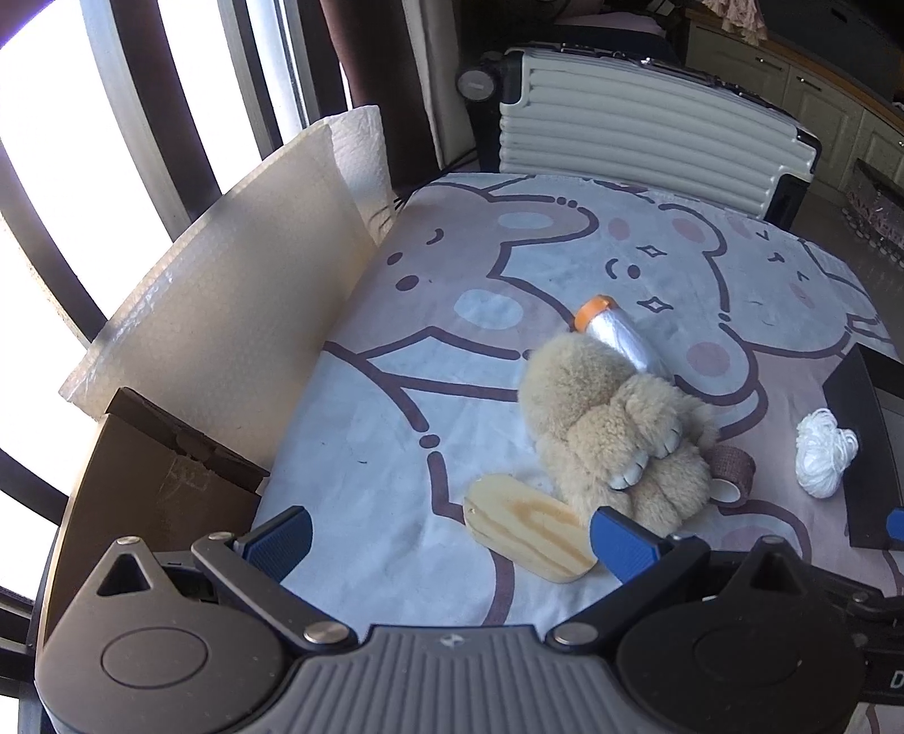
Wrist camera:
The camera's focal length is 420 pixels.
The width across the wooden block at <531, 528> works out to 4.7 cm.
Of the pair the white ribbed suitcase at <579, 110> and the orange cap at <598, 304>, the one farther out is the white ribbed suitcase.
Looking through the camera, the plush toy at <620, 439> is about 22.6 cm away.
